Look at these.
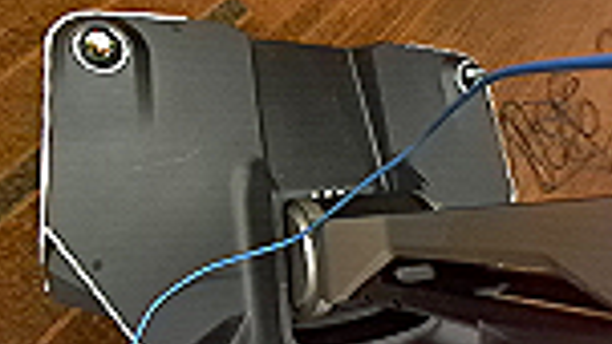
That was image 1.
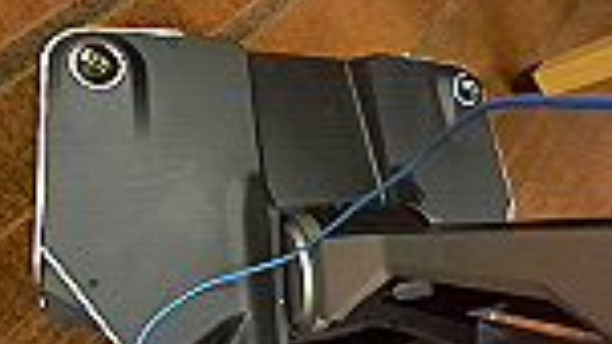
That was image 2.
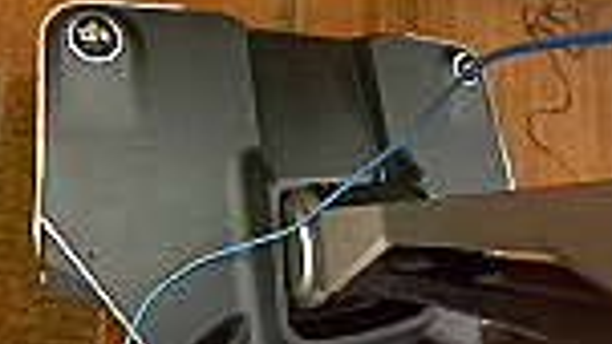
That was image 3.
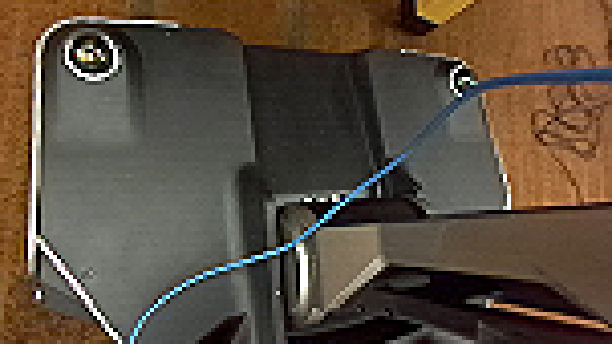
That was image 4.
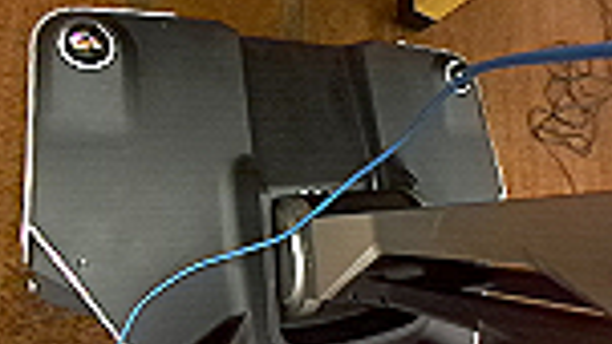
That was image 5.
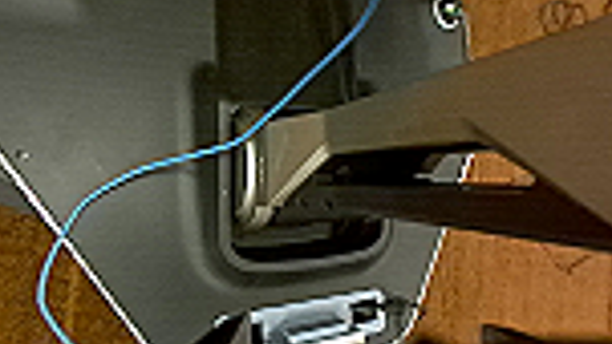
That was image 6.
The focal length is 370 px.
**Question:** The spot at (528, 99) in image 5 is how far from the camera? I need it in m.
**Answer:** about 1.145 m

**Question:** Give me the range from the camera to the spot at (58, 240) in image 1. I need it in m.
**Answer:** about 0.350 m

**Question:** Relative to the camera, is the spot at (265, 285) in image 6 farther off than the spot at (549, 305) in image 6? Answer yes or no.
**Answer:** no

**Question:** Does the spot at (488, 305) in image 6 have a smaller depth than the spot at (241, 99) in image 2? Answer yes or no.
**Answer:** no

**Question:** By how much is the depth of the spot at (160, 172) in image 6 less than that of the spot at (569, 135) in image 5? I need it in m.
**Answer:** 0.825 m

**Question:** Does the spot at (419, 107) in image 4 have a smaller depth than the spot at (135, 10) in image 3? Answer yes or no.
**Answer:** no

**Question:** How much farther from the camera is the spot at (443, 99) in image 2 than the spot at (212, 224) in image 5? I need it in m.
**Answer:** 0.184 m

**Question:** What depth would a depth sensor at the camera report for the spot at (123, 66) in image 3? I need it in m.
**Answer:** about 0.405 m

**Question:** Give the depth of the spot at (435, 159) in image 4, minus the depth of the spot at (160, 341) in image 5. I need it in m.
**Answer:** 0.182 m

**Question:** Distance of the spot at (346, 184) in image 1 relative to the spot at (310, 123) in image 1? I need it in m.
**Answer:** about 0.099 m

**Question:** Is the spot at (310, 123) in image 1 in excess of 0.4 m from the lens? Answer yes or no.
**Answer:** yes

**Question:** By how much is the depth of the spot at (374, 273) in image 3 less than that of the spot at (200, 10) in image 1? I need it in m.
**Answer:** 0.417 m

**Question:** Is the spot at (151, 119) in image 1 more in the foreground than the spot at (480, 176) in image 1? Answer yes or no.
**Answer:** yes

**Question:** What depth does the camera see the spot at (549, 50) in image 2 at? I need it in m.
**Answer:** about 1.254 m

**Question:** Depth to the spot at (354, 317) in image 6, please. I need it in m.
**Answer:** about 0.457 m

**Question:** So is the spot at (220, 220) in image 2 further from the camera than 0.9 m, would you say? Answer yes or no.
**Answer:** no

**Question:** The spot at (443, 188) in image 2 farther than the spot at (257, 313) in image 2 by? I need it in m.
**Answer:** about 0.181 m

